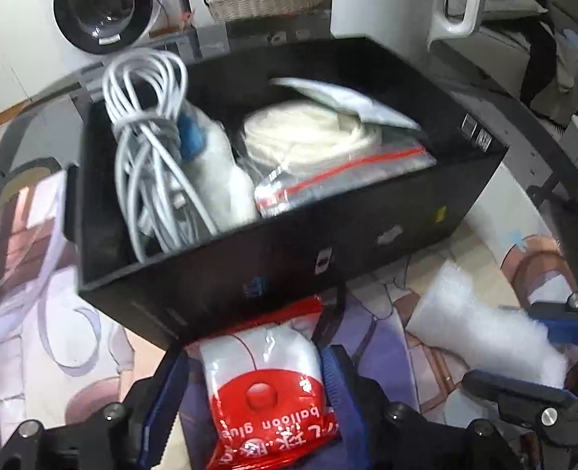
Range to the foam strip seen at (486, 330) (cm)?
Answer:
10.6cm
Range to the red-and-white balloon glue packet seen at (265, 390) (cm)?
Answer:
10.2cm
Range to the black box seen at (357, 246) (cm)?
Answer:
12.1cm
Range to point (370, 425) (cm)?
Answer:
6.8cm
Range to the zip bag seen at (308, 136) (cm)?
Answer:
13.3cm
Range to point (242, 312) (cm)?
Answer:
12.4cm
